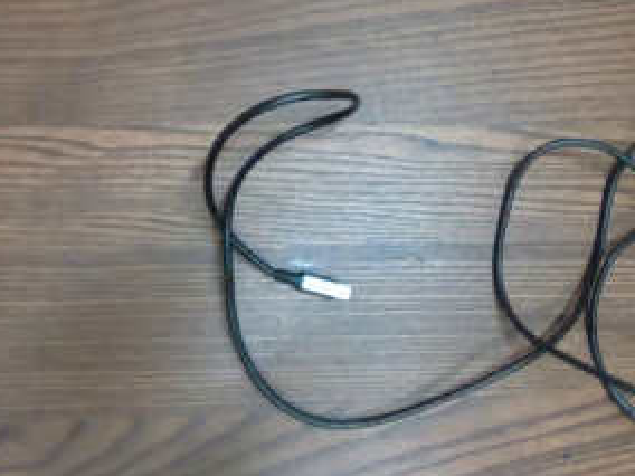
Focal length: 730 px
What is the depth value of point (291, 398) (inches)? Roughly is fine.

16 in

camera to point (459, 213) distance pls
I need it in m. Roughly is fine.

0.44 m

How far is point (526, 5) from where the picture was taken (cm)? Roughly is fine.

46 cm

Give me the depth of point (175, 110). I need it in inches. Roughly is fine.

17 in

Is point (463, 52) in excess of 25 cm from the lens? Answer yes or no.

Yes

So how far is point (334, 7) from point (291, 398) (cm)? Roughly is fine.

24 cm

